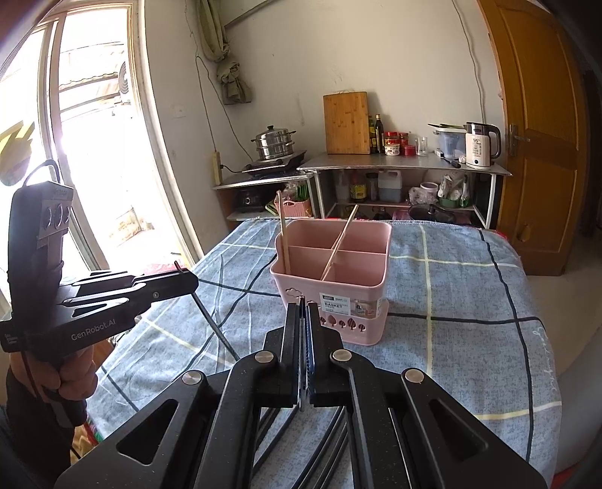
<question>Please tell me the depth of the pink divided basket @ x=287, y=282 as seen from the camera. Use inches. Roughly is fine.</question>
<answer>Around 12 in.</answer>
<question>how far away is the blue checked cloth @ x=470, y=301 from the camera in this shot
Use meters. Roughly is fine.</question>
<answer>It's about 0.30 m away.</answer>
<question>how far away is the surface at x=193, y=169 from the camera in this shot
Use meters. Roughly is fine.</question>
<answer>Estimated at 1.33 m.</answer>
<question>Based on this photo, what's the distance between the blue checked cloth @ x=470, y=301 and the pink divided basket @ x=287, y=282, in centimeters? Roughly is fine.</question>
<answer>Estimated: 30 cm.</answer>
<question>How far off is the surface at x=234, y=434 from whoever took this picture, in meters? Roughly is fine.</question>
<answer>0.04 m or so.</answer>
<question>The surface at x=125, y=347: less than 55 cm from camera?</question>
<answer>Yes.</answer>
